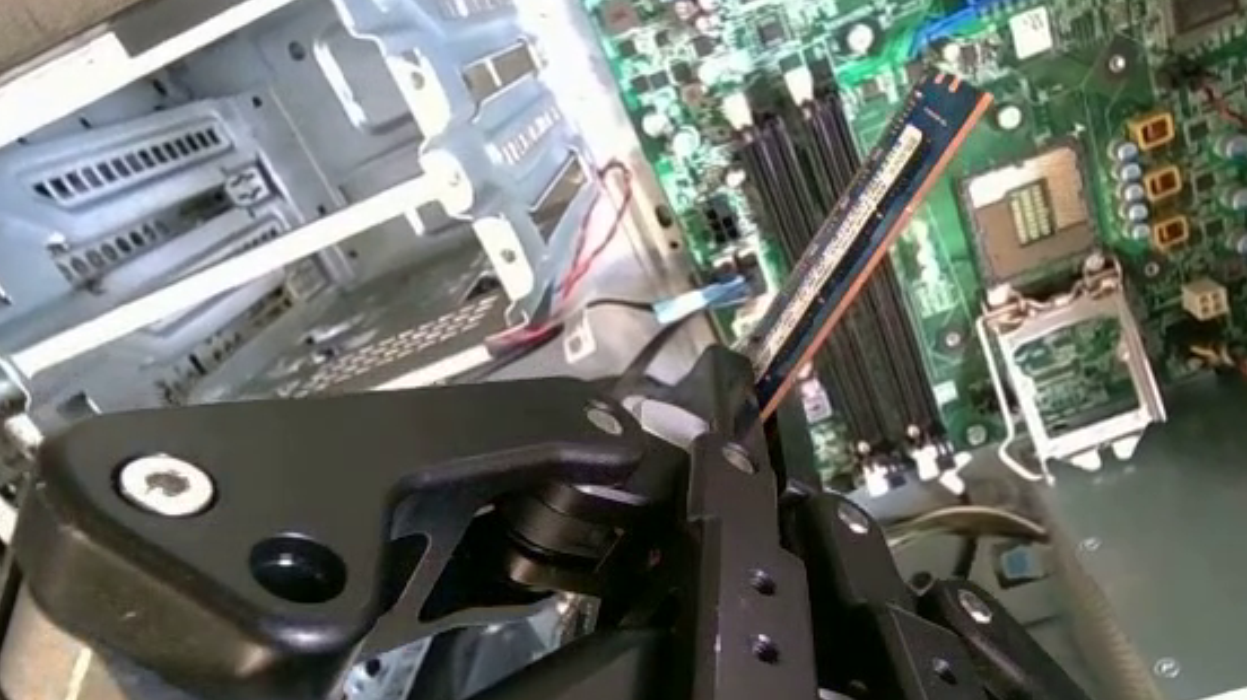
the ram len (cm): 5
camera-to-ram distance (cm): 14
